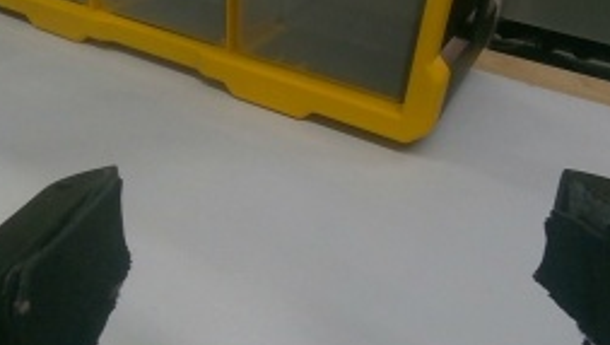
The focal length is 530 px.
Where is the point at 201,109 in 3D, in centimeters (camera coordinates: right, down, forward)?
(-6.5, -3.9, 32.3)

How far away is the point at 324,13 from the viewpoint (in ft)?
0.955

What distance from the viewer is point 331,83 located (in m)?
0.310

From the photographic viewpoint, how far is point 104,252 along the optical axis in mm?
85

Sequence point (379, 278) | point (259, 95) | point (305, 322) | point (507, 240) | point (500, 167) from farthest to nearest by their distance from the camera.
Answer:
1. point (259, 95)
2. point (500, 167)
3. point (507, 240)
4. point (379, 278)
5. point (305, 322)

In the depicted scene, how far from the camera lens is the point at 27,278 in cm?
6.4

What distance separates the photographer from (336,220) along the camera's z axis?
0.829 ft

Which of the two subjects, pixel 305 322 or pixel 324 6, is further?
pixel 324 6

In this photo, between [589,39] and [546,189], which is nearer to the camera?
[546,189]

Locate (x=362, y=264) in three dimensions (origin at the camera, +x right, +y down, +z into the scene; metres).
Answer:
(0.025, 0.040, 0.231)

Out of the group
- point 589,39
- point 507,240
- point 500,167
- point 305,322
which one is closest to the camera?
point 305,322

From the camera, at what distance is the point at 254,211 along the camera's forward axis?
0.253 m

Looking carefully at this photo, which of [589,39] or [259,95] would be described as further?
[589,39]

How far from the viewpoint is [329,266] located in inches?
9.00

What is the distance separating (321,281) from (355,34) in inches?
5.51

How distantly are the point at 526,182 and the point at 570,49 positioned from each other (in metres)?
1.637

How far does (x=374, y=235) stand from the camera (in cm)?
24.7

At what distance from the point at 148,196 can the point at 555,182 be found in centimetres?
21.8

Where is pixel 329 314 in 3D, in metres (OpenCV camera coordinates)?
(0.009, 0.056, 0.208)

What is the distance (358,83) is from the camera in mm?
303

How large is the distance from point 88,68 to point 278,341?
0.252 m

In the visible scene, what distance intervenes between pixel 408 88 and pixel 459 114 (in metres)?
0.081

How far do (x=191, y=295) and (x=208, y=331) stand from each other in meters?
0.019
